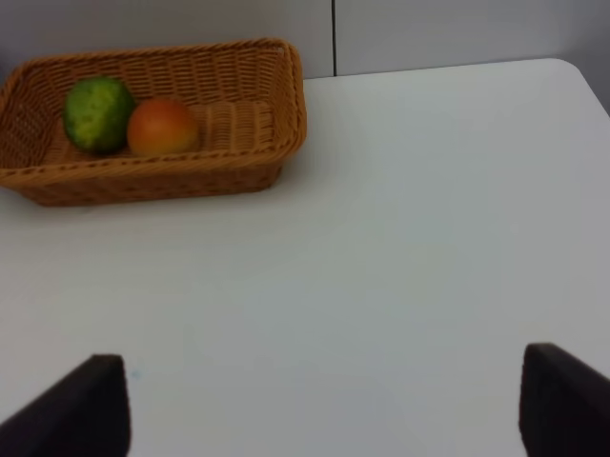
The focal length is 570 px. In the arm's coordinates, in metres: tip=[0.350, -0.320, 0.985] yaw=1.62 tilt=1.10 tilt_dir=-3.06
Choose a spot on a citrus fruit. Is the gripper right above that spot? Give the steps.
Citrus fruit: at (98, 113)
Going straight down, the gripper lands: below the picture
Gap right in the picture ~ -0.197 m
Gap up in the picture ~ 0.355 m
Picture right, in the arm's axes = (cos(yaw), sin(yaw)) = (cos(1.62), sin(1.62)) = (-0.049, 0.999)
Picture up, in the arm's axes = (-sin(yaw), cos(yaw)) = (-0.999, -0.049)
Move = gap right * picture right + gap up * picture up = -0.197 * (-0.049, 0.999) + 0.355 * (-0.999, -0.049) = (-0.345, -0.214) m
New position = tip + move = (0.350, -0.320) + (-0.345, -0.214) = (0.005, -0.534) m
Length of the move = sqrt((-0.345)**2 + (-0.214)**2) = 0.406 m
Lined up (within 0.02 m)? 0.406 >= 0.02, so no
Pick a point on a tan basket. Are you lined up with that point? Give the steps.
Tan basket: at (238, 171)
Going straight down, the gripper lands: below the picture
Gap right in the picture ~ -0.075 m
Gap up in the picture ~ 0.302 m
Picture right, in the arm's axes = (cos(yaw), sin(yaw)) = (cos(1.62), sin(1.62)) = (-0.049, 0.999)
Picture up, in the arm's axes = (-sin(yaw), cos(yaw)) = (-0.999, -0.049)
Move = gap right * picture right + gap up * picture up = -0.075 * (-0.049, 0.999) + 0.302 * (-0.999, -0.049) = (-0.298, -0.090) m
New position = tip + move = (0.350, -0.320) + (-0.298, -0.090) = (0.052, -0.410) m
Length of the move = sqrt((-0.298)**2 + (-0.090)**2) = 0.311 m
Lined up (within 0.02 m)? 0.311 >= 0.02, so no
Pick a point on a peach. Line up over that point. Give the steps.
Peach: at (162, 127)
Going straight down, the gripper lands: below the picture
Gap right in the picture ~ -0.141 m
Gap up in the picture ~ 0.343 m
Picture right, in the arm's axes = (cos(yaw), sin(yaw)) = (cos(1.62), sin(1.62)) = (-0.049, 0.999)
Picture up, in the arm's axes = (-sin(yaw), cos(yaw)) = (-0.999, -0.049)
Move = gap right * picture right + gap up * picture up = -0.141 * (-0.049, 0.999) + 0.343 * (-0.999, -0.049) = (-0.336, -0.158) m
New position = tip + move = (0.350, -0.320) + (-0.336, -0.158) = (0.014, -0.478) m
Length of the move = sqrt((-0.336)**2 + (-0.158)**2) = 0.371 m
Lined up already (within 0.02 m)? 0.371 >= 0.02, so no
